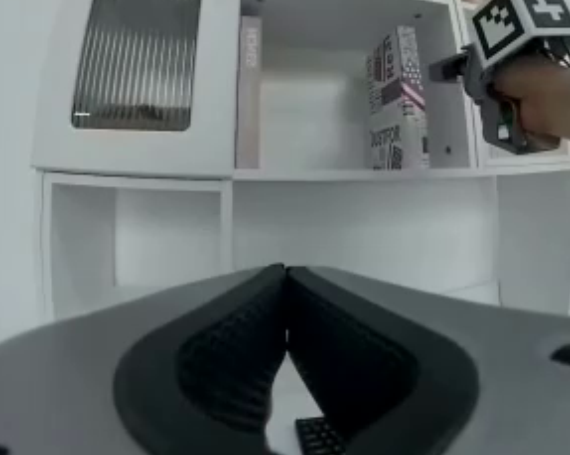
Prompt: The spot at (408, 215) vs the spot at (44, 253): is the first one nearer the camera?
(A) No (B) Yes
Response: (A)

Prompt: What's the distance between the spot at (420, 40) and the spot at (165, 279)?
(A) 75.2 cm (B) 157.0 cm
Response: (A)

Prompt: How far off is the spot at (420, 40) from whoever took this picture?
(A) 31.3 cm (B) 50.8 cm (C) 19.2 cm (D) 11.8 cm
Response: (B)

Prompt: For this image, determine the depth of the spot at (167, 201).
(A) 99.4 cm (B) 63.2 cm (C) 40.2 cm
Response: (B)

Prompt: What's the camera's distance to the spot at (165, 279)?
(A) 65.8 cm (B) 33.0 cm (C) 131.5 cm
Response: (A)

Prompt: Work out how far the spot at (38, 128) is from the camera's viewpoint.
(A) 33.5 cm (B) 60.6 cm
Response: (A)

Prompt: distance camera the spot at (465, 227)
(A) 113.7 cm (B) 72.1 cm (C) 45.7 cm (D) 179.4 cm
Response: (B)

Prompt: Taking depth into account, what's the distance between the spot at (44, 253) and the spot at (38, 128)?
(A) 60.0 cm (B) 109.1 cm (C) 33.0 cm (D) 18.2 cm
Response: (D)

